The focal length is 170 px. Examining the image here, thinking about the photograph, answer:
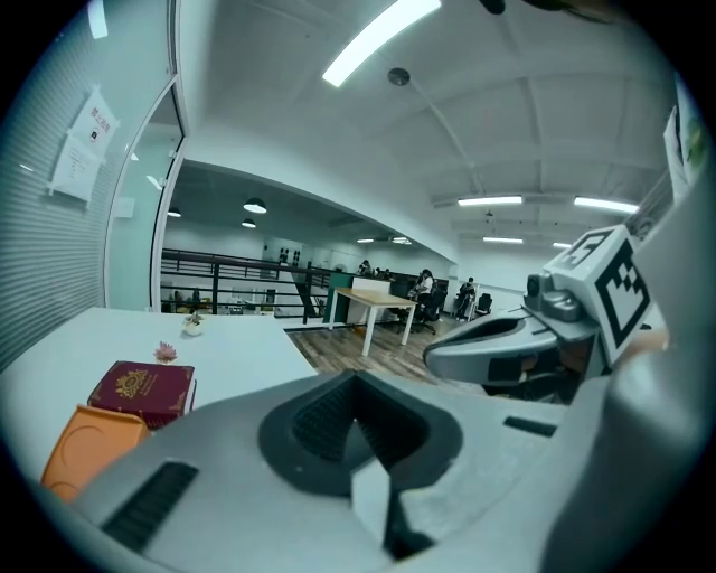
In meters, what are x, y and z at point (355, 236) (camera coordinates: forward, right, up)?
(5.684, -0.048, 1.723)

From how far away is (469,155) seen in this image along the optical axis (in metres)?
2.144

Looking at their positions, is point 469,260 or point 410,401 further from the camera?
point 469,260

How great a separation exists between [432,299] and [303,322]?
274.0 cm

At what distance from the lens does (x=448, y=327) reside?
3976 mm

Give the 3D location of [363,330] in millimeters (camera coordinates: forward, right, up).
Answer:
(2949, 114, -787)

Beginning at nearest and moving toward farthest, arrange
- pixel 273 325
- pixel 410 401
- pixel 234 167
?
pixel 410 401
pixel 273 325
pixel 234 167

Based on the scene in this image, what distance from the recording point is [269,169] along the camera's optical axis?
1.827m

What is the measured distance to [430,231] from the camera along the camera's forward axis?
173.37 inches

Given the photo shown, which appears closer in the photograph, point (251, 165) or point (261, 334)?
point (261, 334)

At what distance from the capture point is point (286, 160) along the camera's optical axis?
76.11 inches

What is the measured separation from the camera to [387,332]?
3136 mm

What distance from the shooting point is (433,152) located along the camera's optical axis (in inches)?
96.93

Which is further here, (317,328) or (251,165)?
(317,328)

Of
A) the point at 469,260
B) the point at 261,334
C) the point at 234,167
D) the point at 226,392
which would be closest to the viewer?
the point at 226,392

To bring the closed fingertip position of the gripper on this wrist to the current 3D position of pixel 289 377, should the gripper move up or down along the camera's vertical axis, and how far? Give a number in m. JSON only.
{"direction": "down", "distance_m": 0.203}

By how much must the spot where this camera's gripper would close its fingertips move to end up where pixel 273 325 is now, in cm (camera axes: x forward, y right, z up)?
(65.3, -41.1, -13.4)

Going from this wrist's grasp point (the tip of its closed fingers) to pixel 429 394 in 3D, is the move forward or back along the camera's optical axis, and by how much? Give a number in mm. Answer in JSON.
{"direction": "back", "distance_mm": 46}

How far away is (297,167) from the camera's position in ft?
6.711

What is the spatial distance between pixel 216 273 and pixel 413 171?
4.102 m

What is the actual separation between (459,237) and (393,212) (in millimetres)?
3823

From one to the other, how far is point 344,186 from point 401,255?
378.6cm

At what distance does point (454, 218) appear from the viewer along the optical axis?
466.8 centimetres

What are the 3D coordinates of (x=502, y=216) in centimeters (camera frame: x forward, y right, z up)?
(354.1, 396.0, 190.1)

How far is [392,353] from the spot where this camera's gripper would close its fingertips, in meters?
2.434

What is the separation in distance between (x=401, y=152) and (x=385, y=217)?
134.0cm

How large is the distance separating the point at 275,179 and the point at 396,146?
2.253m
